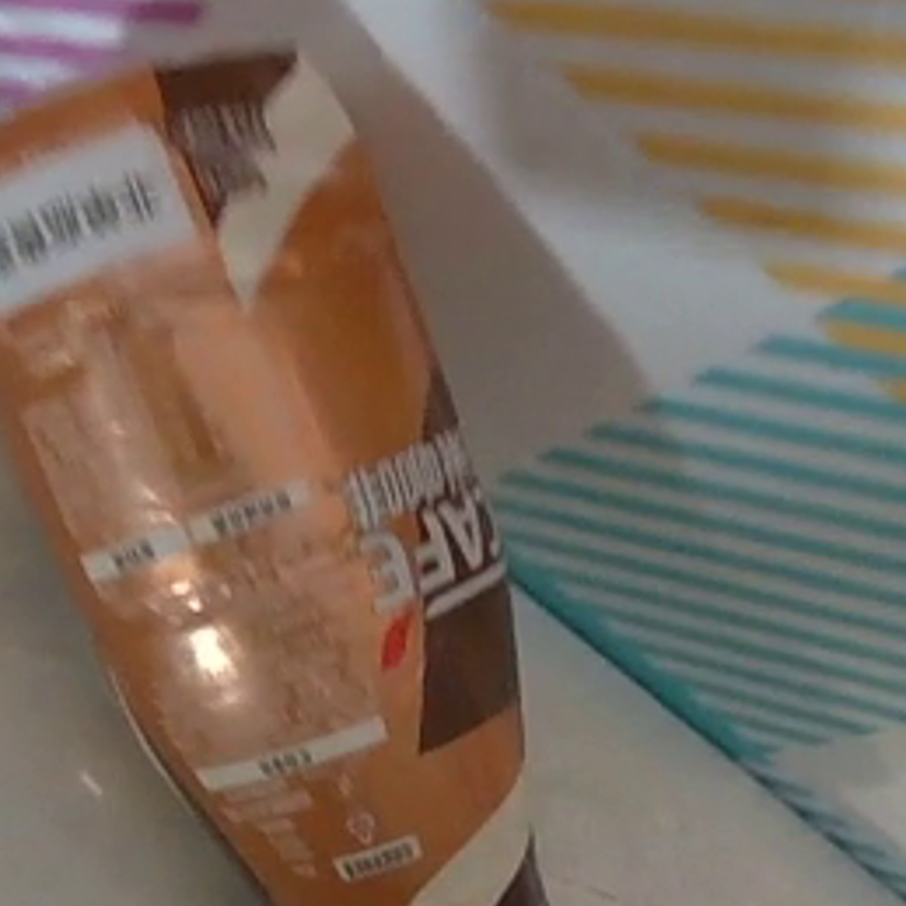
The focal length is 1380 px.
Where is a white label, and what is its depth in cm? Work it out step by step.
Location: (96, 208)
Edge pixels: (46, 155), (95, 272)
Apparent span = √((95 - 46)² + (272 - 155)²) = 127 px
True span ≈ 1.4 cm
Depth = focal length × true span / apparent span = 1380 × 1.4 / 127 = 15.2 cm
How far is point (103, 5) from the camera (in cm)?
19.5
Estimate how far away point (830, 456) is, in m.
0.20
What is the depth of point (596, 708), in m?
0.26
